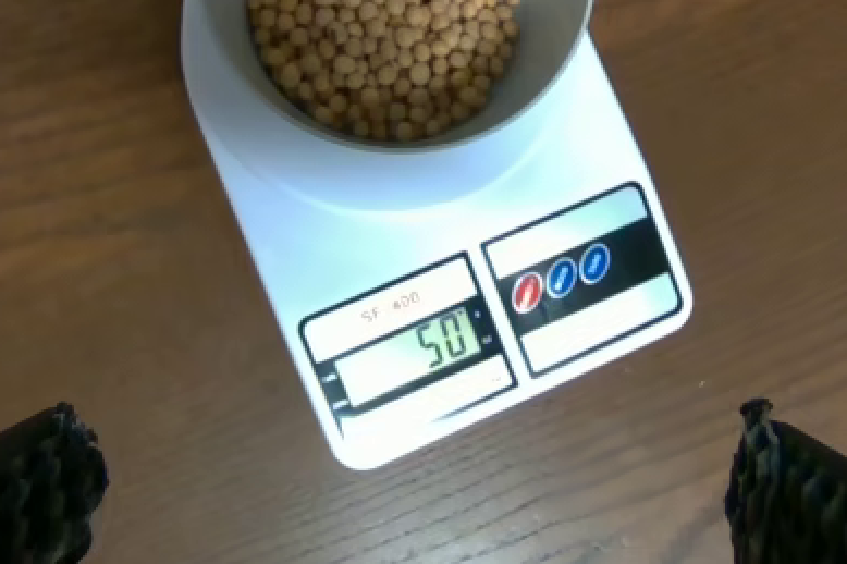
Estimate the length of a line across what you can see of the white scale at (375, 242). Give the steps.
Actual span ≈ 15.0 cm
Opposite edges: (246, 243), (612, 97)
Span in pixels = √((612 − 246)² + (243 − 97)²) = 394 px
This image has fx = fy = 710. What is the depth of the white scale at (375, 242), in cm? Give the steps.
Distance from the camera = focal length × actual span ÷ span in pixels = 710 × 15.0 ÷ 394 = 27.0 cm
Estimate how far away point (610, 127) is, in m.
0.28
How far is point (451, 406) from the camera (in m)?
0.26
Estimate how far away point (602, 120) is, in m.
0.28
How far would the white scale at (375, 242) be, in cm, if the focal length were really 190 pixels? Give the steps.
Distance from the camera = focal length × actual span ÷ span in pixels = 190 × 15.0 ÷ 394 = 7.2 cm
